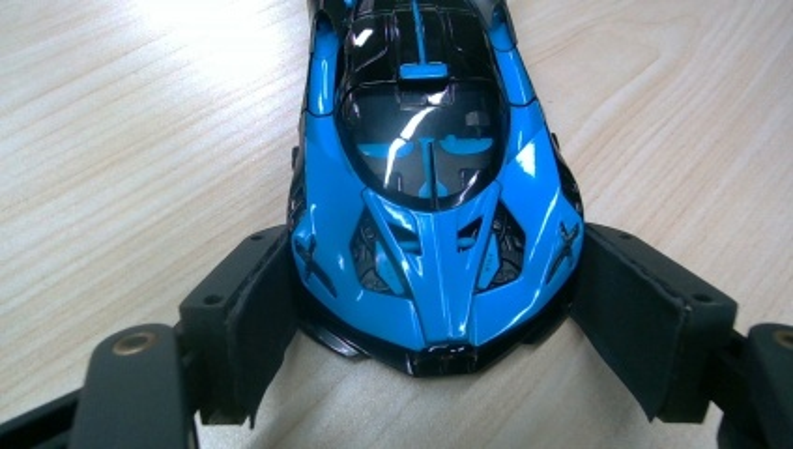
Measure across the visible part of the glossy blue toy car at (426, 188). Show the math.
Real span: about 6.2 cm
Edge pixels: (292, 188), (576, 188)
Span in the image = 576 - 292 = 284 px
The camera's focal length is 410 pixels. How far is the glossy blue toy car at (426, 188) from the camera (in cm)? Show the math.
Distance = focal length * real span / span in the image = 410 * 6.2 / 284 = 9.0 cm
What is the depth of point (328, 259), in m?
0.082
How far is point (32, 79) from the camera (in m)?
0.148
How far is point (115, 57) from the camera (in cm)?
15.5
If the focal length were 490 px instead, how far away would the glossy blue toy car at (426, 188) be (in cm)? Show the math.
Distance = focal length * real span / span in the image = 490 * 6.2 / 284 = 10.7 cm
